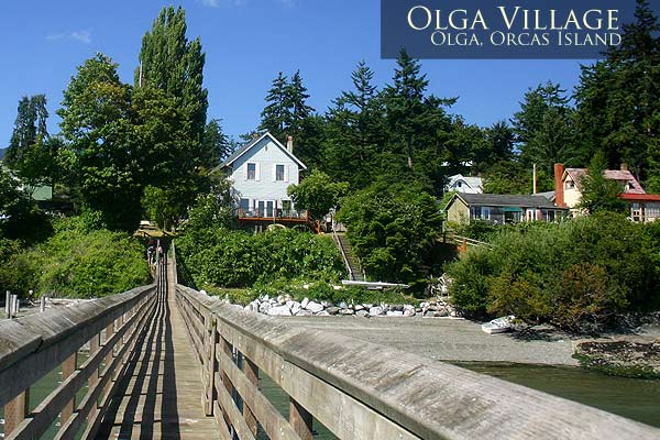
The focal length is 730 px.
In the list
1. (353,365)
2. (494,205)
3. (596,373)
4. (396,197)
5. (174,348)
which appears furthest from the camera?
(494,205)

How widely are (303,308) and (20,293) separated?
14.6 metres

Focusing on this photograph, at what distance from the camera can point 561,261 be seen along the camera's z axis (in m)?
36.3

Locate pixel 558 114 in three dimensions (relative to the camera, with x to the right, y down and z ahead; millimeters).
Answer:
(24153, -11116, 77688)

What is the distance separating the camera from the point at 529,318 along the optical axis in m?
34.3

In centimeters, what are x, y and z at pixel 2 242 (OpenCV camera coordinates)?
(-1789, 123, 4012)

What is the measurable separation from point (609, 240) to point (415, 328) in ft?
36.3

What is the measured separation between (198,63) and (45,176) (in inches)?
583

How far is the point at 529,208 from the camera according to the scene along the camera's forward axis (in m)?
57.2

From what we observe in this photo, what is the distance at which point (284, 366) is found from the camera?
2785 mm

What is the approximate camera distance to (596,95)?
2623 inches

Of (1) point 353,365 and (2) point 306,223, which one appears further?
(2) point 306,223

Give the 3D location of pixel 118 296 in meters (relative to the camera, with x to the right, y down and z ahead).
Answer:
(-2.36, 0.85, 8.17)

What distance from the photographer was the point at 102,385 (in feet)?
19.4

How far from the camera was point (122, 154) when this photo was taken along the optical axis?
47.2 meters

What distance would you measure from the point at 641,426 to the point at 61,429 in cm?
346

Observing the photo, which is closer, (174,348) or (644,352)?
(174,348)

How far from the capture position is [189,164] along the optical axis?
53469 mm

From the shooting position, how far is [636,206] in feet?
187

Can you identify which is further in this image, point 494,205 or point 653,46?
point 653,46

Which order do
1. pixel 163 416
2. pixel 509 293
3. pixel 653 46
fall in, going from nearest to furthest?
pixel 163 416 → pixel 509 293 → pixel 653 46

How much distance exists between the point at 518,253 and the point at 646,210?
84.0ft

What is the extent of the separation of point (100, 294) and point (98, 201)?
11.0 m
